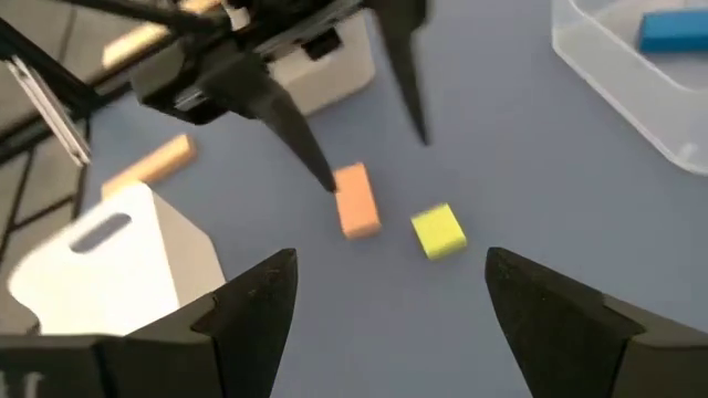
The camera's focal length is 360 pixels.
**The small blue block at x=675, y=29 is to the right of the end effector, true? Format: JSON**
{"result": true}

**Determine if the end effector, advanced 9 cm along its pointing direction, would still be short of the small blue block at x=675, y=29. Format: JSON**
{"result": true}

